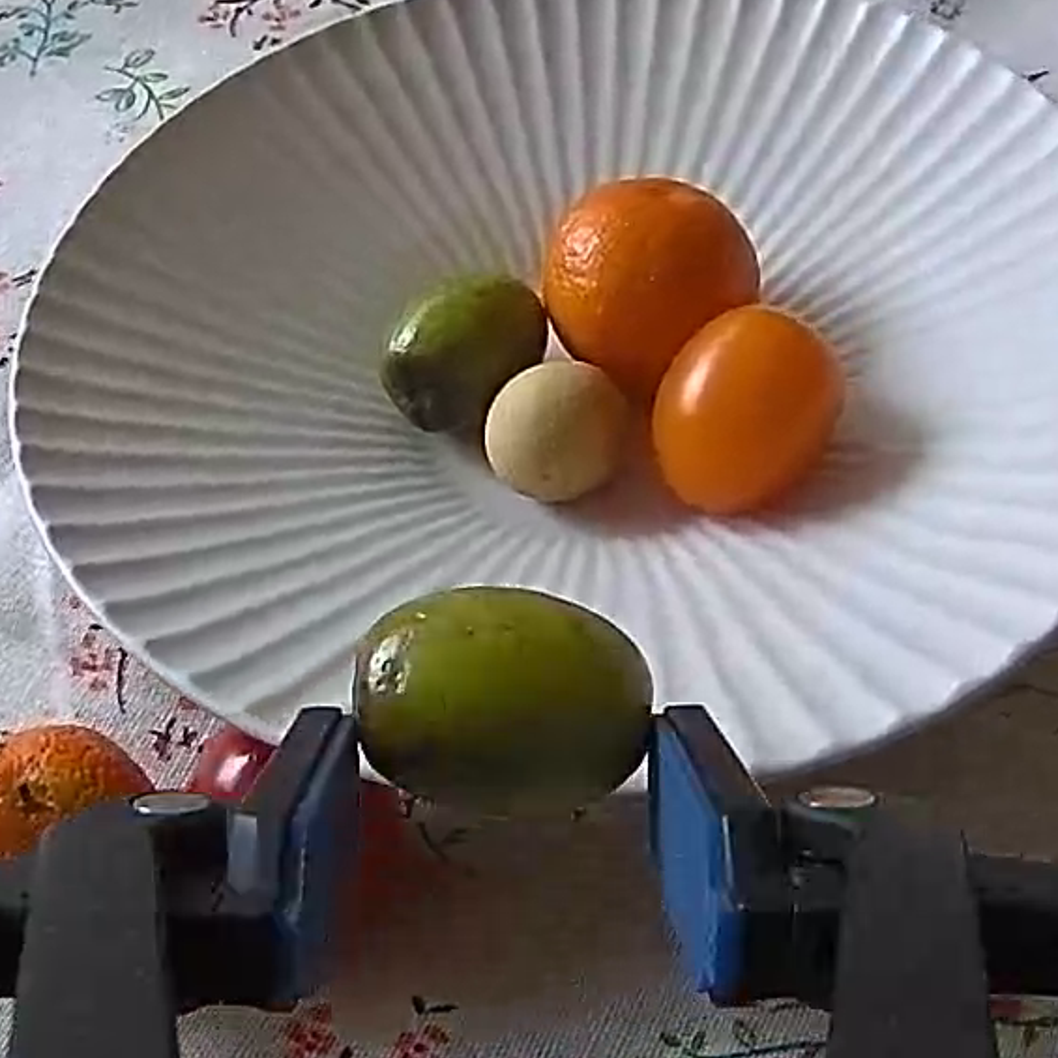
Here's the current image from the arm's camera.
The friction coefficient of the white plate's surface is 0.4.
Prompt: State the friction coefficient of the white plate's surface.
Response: It is 0.4.

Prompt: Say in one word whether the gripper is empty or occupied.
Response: Occupied

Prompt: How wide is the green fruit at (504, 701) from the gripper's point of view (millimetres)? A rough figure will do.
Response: 31

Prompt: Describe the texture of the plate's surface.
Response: The plate has ridges that fan out from its centre to its rim.

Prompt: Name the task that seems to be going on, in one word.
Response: Sorting

